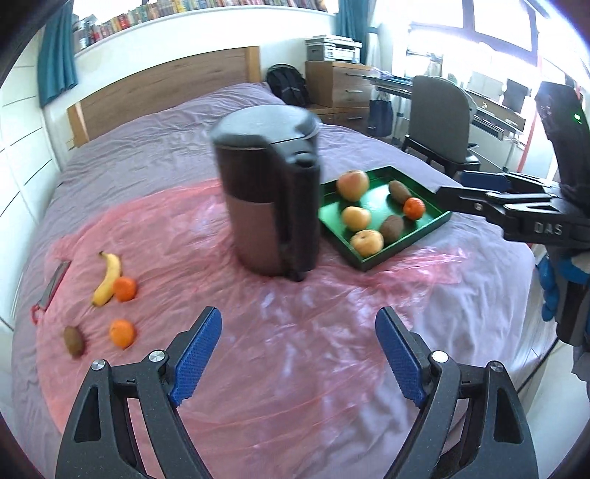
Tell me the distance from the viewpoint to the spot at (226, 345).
about 10.6 inches
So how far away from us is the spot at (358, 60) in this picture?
about 57.3 inches
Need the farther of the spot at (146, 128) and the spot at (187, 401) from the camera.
the spot at (146, 128)
